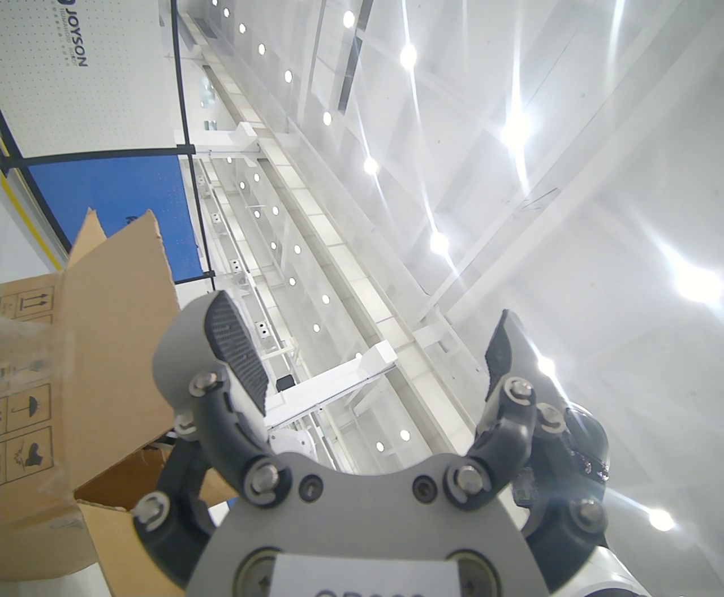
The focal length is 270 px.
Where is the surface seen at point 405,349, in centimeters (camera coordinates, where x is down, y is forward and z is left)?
(78.6, 413.0, -56.6)

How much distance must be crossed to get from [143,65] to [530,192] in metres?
3.092

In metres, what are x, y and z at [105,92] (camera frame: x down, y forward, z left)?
(-1.240, 1.476, 1.598)

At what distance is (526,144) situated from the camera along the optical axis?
2.414 metres

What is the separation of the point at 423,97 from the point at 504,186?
4.630ft

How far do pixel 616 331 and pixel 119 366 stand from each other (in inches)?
125.10

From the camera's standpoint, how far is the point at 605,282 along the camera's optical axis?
225.5cm

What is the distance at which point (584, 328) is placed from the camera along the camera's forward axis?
8.223ft

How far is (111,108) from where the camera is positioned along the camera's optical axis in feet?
5.069

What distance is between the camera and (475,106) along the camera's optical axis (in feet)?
8.585

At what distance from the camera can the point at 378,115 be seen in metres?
3.595

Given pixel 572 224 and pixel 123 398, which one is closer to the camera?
pixel 123 398

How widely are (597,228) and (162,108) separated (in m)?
3.382

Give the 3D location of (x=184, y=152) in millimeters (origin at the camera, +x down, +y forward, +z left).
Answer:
(-1041, 1858, 1318)

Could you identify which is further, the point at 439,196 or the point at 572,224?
the point at 439,196

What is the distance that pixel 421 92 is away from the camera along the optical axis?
3005 millimetres

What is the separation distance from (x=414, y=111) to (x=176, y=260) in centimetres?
308.6

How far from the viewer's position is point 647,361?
215.6 centimetres

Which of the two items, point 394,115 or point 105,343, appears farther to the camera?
point 394,115

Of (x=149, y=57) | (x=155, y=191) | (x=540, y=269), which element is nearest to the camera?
(x=149, y=57)

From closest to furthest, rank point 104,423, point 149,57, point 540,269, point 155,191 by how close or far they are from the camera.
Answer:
1. point 104,423
2. point 149,57
3. point 155,191
4. point 540,269

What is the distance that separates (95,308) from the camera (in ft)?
0.783

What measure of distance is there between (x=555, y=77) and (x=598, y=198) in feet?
3.476
